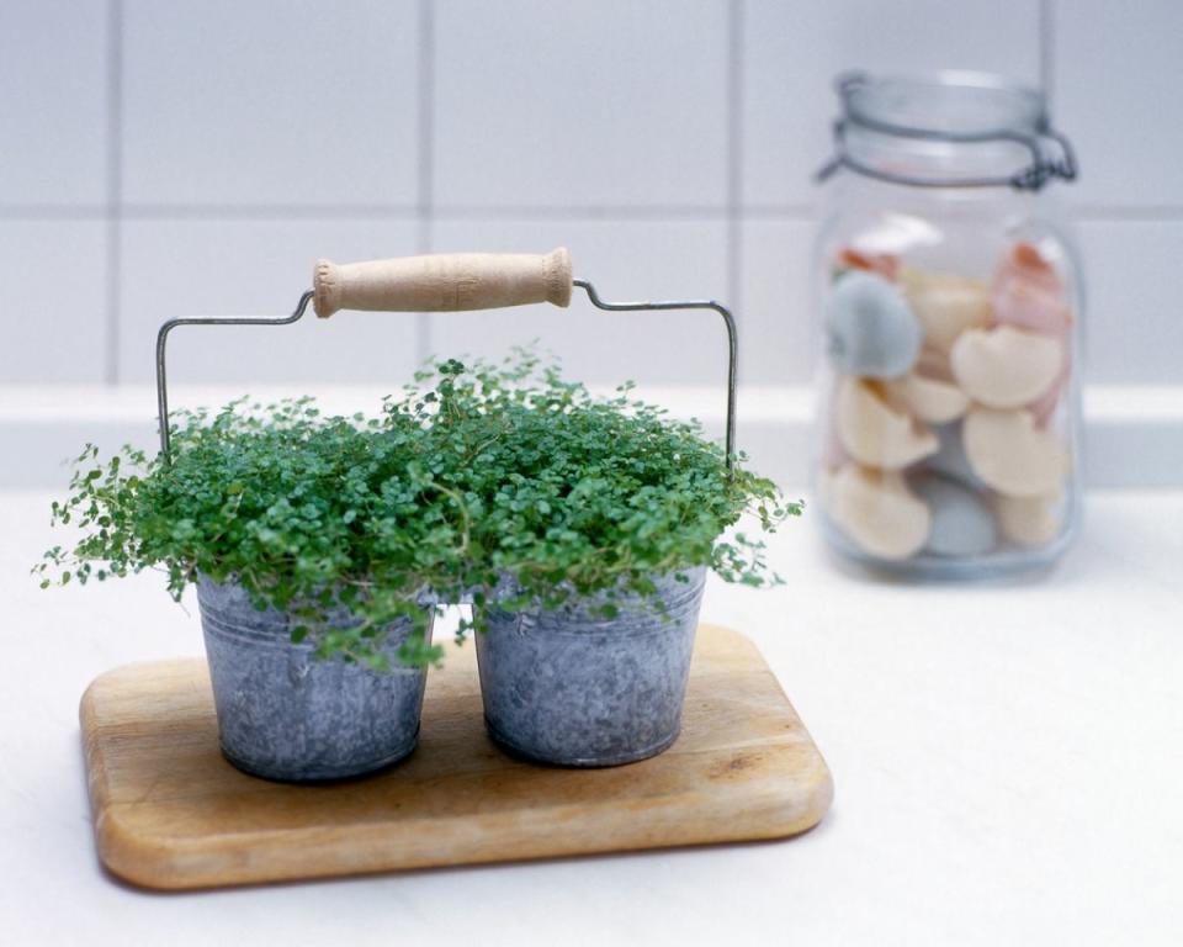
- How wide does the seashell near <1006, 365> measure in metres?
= 0.051
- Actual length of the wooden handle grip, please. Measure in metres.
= 0.089
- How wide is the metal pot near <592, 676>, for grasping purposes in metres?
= 0.075
